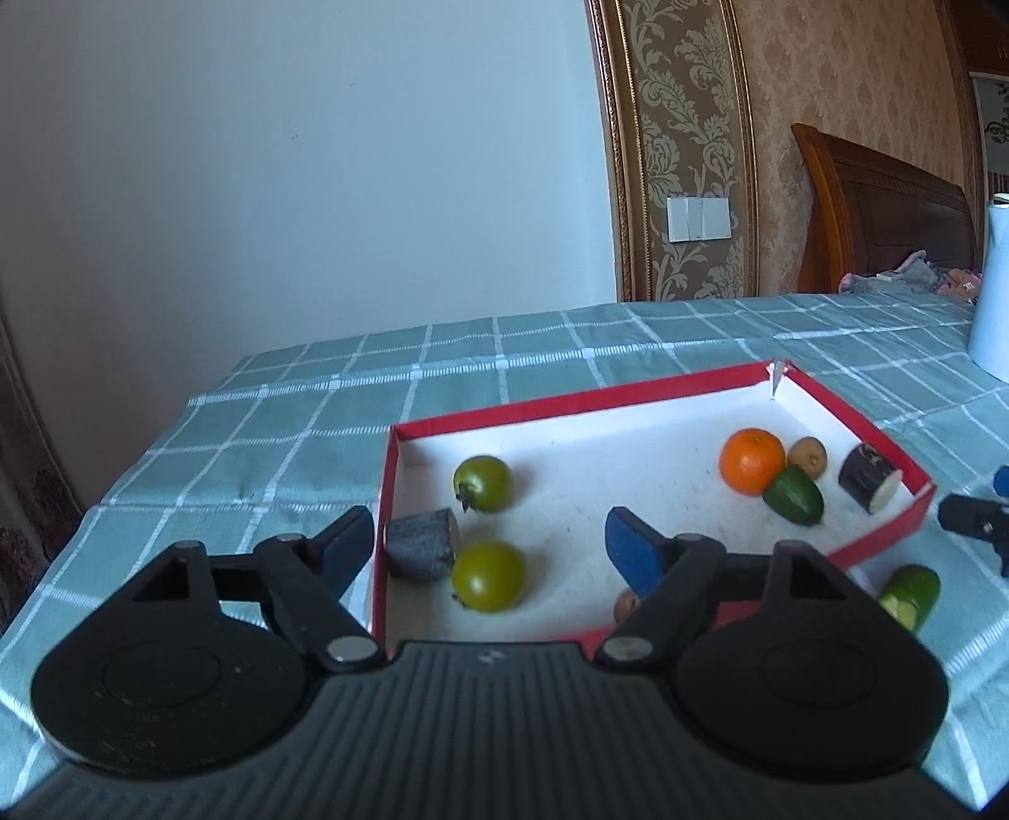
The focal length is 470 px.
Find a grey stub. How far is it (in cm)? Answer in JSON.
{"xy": [420, 545], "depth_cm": 21.6}
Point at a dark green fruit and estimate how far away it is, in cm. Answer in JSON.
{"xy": [793, 496], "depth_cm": 22.2}
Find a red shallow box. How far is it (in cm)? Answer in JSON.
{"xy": [504, 414], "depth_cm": 33.0}
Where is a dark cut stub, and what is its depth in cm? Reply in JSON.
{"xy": [869, 475], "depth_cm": 21.1}
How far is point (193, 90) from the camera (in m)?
0.565
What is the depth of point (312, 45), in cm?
60.1
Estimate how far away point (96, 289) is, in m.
0.629
